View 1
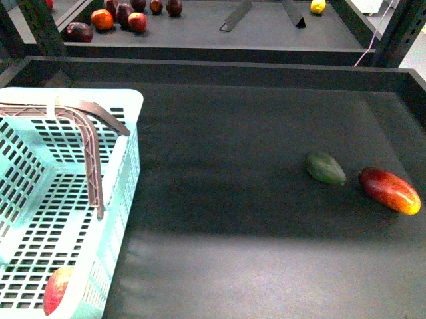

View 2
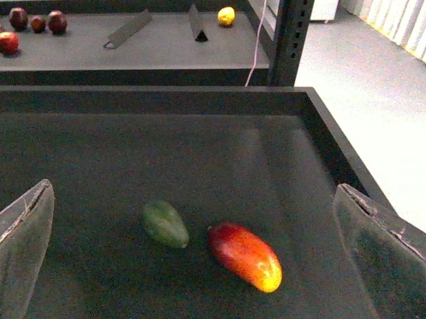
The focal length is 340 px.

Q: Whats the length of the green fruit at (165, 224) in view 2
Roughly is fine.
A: Maybe 4 in.
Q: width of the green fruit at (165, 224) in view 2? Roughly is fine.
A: 2 in or so.
